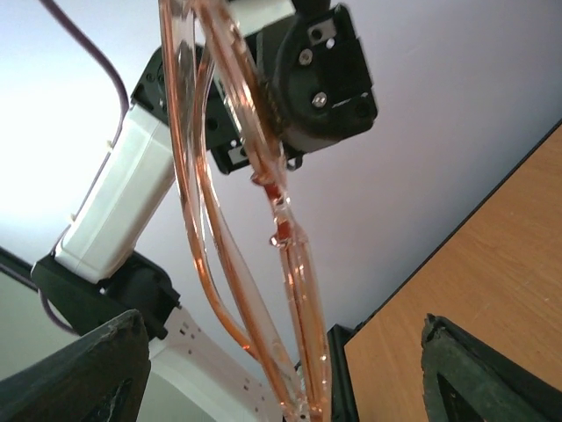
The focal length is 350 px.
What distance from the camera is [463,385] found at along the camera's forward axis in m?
0.07

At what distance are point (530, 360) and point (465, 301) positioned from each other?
0.12 meters

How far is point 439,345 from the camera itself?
8.4 centimetres

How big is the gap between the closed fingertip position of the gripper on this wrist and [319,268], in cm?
62.3

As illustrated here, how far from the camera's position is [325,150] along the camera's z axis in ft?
2.07

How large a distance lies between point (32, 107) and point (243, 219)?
428 millimetres

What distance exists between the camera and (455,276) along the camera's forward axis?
0.53 metres

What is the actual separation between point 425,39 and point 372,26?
91mm

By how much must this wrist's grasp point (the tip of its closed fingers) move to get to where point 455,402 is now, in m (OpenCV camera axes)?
(0.039, 0.012, -0.017)

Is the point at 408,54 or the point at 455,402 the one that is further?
the point at 408,54

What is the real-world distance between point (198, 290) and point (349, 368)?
0.34 m

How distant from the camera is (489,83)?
1.921 ft

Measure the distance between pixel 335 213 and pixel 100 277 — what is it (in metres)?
0.44

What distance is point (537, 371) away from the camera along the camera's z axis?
344mm

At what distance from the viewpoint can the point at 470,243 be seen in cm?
54.1

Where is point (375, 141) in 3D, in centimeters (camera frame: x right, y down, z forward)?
(17.2, -12.2, 62.3)

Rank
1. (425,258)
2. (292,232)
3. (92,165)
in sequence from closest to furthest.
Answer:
(292,232), (92,165), (425,258)

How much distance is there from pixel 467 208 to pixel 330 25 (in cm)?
59.6

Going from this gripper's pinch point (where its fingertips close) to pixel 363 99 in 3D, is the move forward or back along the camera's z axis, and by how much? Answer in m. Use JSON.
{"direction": "forward", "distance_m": 0.084}

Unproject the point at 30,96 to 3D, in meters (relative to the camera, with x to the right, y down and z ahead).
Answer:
(-0.443, -0.200, 0.601)

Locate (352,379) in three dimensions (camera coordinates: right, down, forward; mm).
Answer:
(123, 291, 584)

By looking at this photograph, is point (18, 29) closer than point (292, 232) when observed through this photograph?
No

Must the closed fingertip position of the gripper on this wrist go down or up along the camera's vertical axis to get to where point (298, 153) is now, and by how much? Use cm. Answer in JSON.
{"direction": "up", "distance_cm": 6.2}

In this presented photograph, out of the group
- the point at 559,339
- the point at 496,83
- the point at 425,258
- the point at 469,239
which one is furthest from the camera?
the point at 425,258

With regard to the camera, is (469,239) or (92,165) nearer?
(469,239)

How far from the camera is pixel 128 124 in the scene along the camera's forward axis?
0.917 feet

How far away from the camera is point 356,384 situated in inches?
22.34
